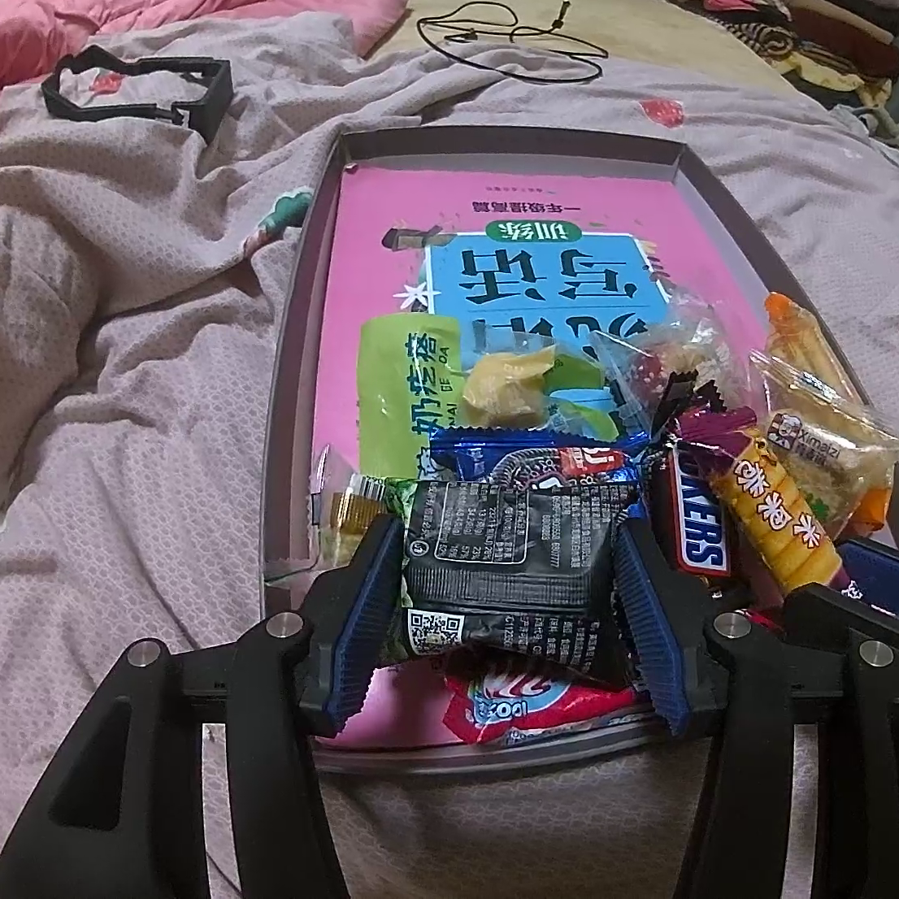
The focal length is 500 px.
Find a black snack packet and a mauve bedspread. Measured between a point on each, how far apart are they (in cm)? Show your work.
Black snack packet: pixel (500, 566), depth ≈ 10.4 cm
Mauve bedspread: pixel (84, 328), depth ≈ 19.0 cm
Offset across the image ≈ 23.4 cm
Depth offset = 19.0 − 10.4 = 8.6 cm
Distance = √(offset across the image² + depth offset²) = √(23.4² + 8.6²) = 24.9 cm
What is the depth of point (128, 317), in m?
0.196
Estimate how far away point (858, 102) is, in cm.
119.1
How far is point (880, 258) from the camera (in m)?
0.303
